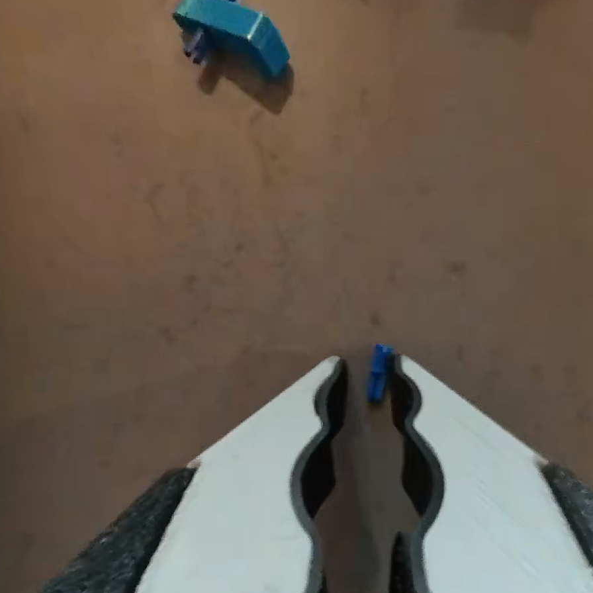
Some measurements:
How far is the surface at column 77, row 370 from the small blue pin seen at column 378, row 370?
1: 17 cm 2: 9 cm
2
Which of the surface at column 223, row 484 and the surface at column 245, row 30 is at the front, depth-wise?
1: the surface at column 245, row 30 2: the surface at column 223, row 484
2
depth from camera for the surface at column 362, row 161
1: 17 cm 2: 24 cm
1
For this photo, is the small blue pin seen at column 378, row 370 or the surface at column 498, row 473 closer to the camera?
1: the small blue pin seen at column 378, row 370 2: the surface at column 498, row 473
2
Give the 3D distance separating the surface at column 362, row 161 and the surface at column 462, row 136.
1: 3 cm 2: 5 cm
1
I need the actual distance from the surface at column 223, row 484 to the surface at column 498, row 473, not the on-screen one.
1: 2 cm 2: 5 cm 3: 7 cm 4: 3 cm
2
Tell me if the surface at column 462, row 136 is nearer to the camera than 9.1 cm.
1: Yes 2: No
2
